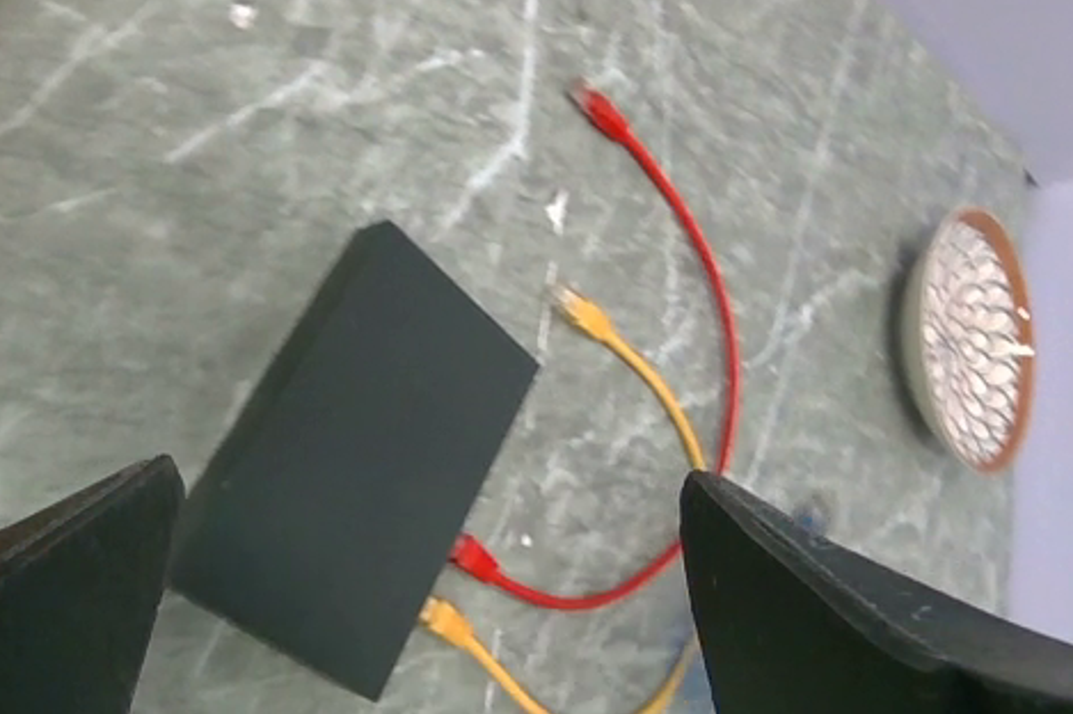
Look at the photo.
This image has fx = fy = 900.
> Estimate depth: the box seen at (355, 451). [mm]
337 millimetres
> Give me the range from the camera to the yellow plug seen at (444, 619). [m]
0.367 metres
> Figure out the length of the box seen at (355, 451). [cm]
15.8 centimetres
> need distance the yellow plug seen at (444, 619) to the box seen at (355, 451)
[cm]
8.4 centimetres
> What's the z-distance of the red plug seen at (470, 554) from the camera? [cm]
37.9 centimetres
